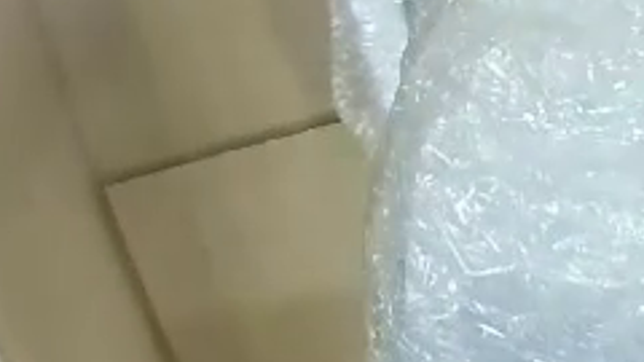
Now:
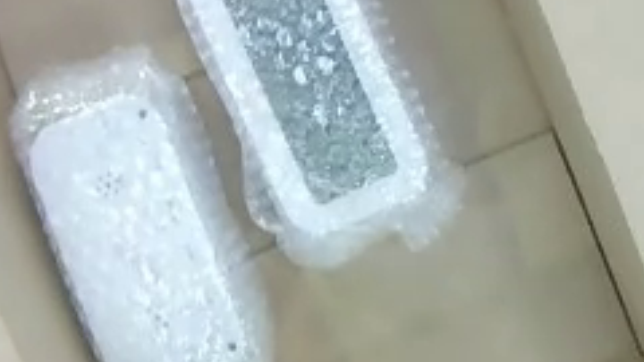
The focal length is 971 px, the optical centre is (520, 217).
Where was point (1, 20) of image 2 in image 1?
out of view
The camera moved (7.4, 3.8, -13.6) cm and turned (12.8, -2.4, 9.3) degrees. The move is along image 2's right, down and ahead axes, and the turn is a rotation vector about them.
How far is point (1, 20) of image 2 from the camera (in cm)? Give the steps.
Same point in image 1: out of view, so can't triangulate
Estimated depth ~ 44.4 cm
